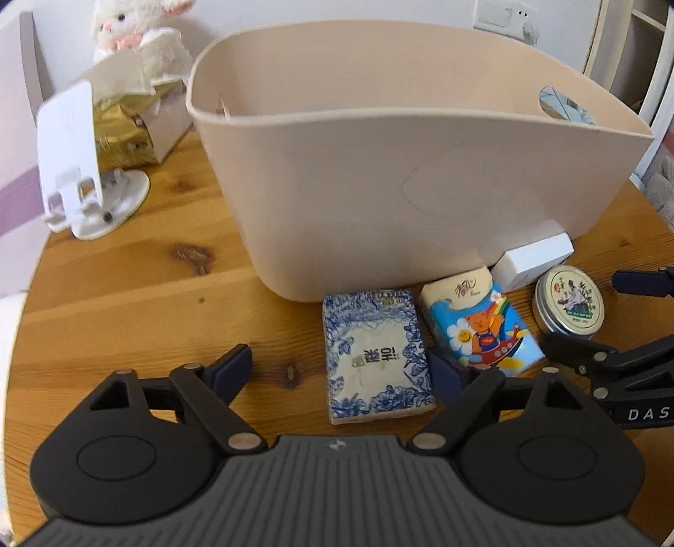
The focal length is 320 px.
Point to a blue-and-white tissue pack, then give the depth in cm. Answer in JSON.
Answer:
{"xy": [376, 356], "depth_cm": 14.0}

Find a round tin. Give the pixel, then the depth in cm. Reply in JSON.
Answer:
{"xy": [568, 301], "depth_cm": 15.5}

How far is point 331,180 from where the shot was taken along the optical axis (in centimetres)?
9.6

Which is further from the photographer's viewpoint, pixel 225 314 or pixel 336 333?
pixel 225 314

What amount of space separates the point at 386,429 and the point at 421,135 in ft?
0.420

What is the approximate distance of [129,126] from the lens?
23.4cm

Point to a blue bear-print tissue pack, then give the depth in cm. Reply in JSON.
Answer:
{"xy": [480, 324], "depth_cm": 14.7}

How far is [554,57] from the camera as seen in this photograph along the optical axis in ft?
1.553

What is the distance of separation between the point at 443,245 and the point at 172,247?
185 mm

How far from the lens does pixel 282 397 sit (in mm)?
149

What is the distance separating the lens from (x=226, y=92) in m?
0.187

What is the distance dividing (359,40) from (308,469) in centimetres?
28.9

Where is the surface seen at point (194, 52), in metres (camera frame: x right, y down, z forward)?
(-0.234, -0.360, 0.375)

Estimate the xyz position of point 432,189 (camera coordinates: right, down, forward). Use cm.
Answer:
(3.4, -3.1, 10.7)

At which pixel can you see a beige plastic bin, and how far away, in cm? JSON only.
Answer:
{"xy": [421, 177], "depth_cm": 10.1}

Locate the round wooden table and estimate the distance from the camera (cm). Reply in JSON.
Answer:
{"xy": [126, 294], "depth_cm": 18.5}

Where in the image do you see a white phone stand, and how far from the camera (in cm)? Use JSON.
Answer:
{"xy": [80, 168], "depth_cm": 17.3}

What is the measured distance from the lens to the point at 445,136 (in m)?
0.086

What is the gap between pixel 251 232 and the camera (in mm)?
125

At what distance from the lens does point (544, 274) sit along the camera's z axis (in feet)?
0.560

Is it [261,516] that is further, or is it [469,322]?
[469,322]

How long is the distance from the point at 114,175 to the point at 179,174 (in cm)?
7.6

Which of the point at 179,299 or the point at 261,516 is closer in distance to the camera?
the point at 261,516
